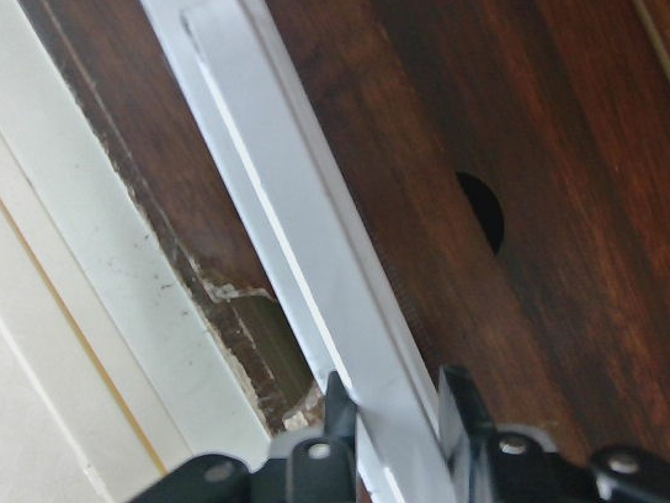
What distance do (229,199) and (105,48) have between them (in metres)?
0.064

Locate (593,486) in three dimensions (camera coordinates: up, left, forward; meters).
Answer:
(-0.043, -0.048, 0.105)

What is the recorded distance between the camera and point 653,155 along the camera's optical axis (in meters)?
0.210

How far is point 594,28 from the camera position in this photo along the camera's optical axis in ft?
0.674

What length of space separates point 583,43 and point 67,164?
18.8cm

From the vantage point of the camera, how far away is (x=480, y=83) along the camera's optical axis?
20.5cm

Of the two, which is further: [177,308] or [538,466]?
[177,308]

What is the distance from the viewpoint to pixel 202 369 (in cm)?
20.9

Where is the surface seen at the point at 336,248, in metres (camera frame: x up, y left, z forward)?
(0.001, 0.000, 0.144)

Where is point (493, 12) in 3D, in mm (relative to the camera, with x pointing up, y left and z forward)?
(85, -57, 203)

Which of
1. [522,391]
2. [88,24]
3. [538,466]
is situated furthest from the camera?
[522,391]

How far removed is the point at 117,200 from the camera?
203mm

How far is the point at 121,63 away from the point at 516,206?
0.146 meters

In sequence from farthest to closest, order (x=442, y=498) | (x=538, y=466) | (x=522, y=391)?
(x=522, y=391), (x=442, y=498), (x=538, y=466)

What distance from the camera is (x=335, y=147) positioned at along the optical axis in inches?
8.00

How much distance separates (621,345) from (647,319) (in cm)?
1.4

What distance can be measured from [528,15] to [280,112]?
115 millimetres

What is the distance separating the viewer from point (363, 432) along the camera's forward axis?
0.486 feet

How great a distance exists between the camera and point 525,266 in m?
0.211

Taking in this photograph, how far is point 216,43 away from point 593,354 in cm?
17.2

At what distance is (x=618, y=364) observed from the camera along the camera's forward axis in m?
0.216

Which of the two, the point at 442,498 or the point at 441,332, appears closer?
the point at 442,498

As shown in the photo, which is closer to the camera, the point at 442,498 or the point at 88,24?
the point at 442,498
